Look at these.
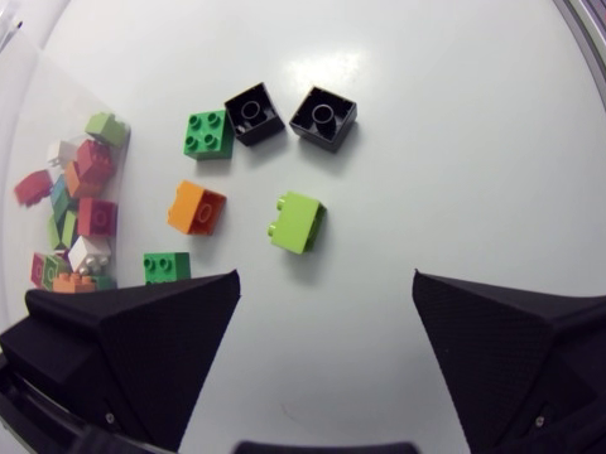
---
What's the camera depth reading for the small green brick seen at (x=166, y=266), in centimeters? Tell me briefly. I'd say 18.6 cm.
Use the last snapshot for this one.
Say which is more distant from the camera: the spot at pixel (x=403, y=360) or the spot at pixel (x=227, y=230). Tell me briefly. The spot at pixel (x=227, y=230) is farther.
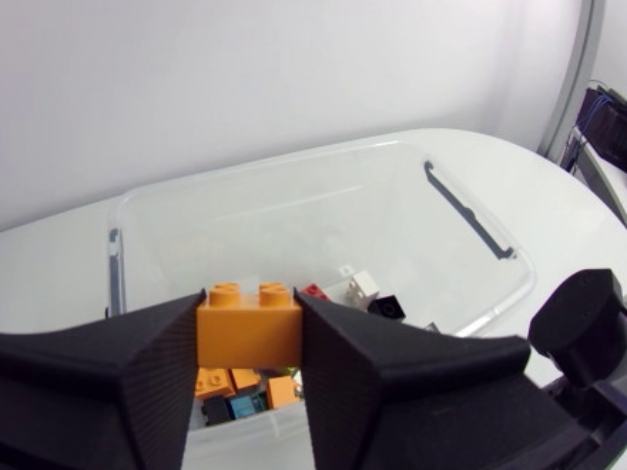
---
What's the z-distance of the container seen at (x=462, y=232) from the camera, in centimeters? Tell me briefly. 26.9 cm or so.
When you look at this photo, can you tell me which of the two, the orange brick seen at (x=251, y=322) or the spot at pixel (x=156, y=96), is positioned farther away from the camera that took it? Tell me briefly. Probably the spot at pixel (x=156, y=96).
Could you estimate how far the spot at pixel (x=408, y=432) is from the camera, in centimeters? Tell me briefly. Maybe 4.1 cm.
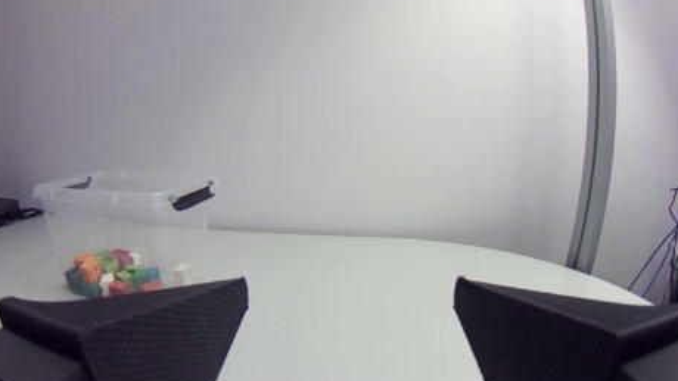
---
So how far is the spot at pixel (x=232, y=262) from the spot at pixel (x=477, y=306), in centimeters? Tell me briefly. Estimated: 58.1 cm.
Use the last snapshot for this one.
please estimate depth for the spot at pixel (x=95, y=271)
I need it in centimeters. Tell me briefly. Maybe 38.9 cm.
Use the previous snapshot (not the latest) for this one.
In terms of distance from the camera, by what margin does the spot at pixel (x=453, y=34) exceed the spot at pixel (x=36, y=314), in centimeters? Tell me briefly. My estimate is 29.5 cm.
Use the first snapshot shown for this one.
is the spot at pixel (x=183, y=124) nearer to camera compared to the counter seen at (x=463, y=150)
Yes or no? No.
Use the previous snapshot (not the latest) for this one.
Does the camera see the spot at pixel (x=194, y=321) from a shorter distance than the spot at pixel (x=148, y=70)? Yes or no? Yes.
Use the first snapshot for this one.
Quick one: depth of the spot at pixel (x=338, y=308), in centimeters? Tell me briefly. Estimated at 18.0 cm.
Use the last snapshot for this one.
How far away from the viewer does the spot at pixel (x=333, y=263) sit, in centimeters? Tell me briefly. 62.9 cm from the camera.
